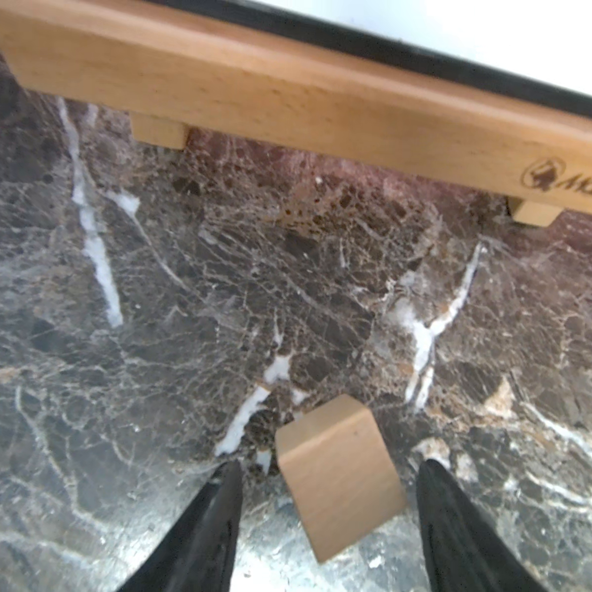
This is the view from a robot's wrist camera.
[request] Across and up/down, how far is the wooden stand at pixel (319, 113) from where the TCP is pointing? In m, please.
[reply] Left: 0.001 meters / up: 0.087 meters
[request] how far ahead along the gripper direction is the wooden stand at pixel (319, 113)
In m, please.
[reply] 0.027 meters
